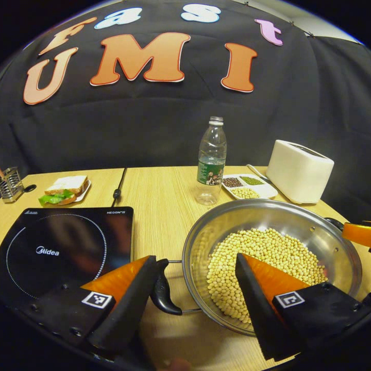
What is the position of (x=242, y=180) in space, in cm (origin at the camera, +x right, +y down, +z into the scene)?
(17.9, -1.8, 50.2)

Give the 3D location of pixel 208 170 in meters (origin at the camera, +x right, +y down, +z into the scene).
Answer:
(0.051, -0.038, 0.366)

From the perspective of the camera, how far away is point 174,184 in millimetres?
516

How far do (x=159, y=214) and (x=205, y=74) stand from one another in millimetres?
582

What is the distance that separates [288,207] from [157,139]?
537 millimetres

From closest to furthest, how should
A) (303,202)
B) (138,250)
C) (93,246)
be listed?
1. (93,246)
2. (138,250)
3. (303,202)

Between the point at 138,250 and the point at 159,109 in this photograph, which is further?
the point at 159,109

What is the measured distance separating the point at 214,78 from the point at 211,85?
0.04 meters

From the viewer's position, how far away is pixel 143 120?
580mm

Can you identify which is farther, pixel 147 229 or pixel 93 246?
pixel 147 229

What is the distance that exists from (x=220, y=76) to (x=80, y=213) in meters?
0.67

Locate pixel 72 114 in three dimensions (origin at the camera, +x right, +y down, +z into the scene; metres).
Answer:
(-0.463, -0.328, 0.489)

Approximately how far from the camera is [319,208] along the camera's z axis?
1.271 ft

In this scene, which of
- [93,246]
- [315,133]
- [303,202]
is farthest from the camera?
[315,133]

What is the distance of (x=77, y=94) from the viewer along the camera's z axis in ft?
1.47

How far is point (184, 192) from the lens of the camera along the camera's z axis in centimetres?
47.1

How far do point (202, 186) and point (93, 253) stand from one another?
0.29 meters

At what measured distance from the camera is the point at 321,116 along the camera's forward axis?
0.50 meters

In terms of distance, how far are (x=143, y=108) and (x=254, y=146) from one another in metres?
0.49

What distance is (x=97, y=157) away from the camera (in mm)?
623

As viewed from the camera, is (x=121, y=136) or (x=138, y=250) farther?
(x=121, y=136)

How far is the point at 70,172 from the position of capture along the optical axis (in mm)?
579

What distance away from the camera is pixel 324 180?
36.0 cm
